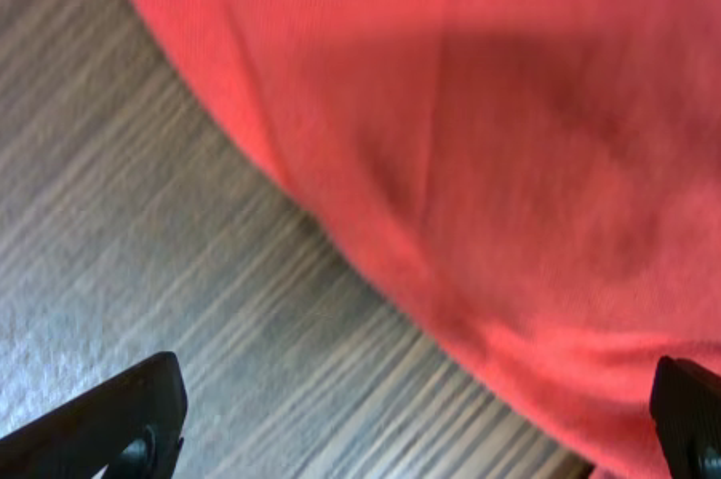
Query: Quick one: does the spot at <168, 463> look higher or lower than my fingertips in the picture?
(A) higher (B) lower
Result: B
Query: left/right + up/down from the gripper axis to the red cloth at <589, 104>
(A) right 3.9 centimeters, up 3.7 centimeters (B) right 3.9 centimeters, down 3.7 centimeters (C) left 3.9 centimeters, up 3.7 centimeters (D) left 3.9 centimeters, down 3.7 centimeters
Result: A
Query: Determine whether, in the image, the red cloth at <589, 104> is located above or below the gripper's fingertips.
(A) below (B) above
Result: B
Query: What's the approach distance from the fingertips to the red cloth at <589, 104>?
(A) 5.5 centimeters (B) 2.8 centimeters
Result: A
